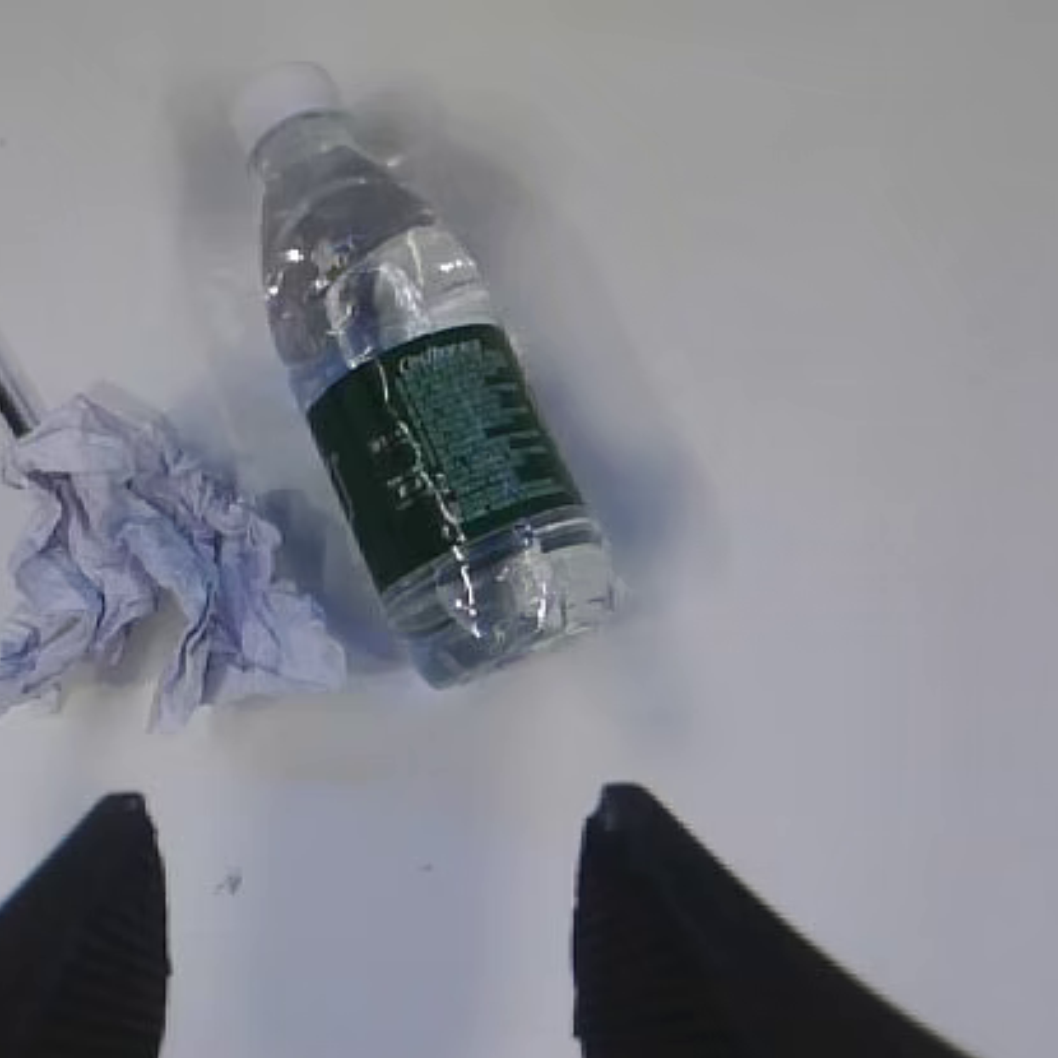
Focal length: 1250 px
**Sweeping the bottle near (483,546) away from the white cap near (284,90) means moving it which way in the image, left or right?**
Right

**Is it untrue that the white cap near (284,90) is not left of the bottle near (483,546)?**
Yes

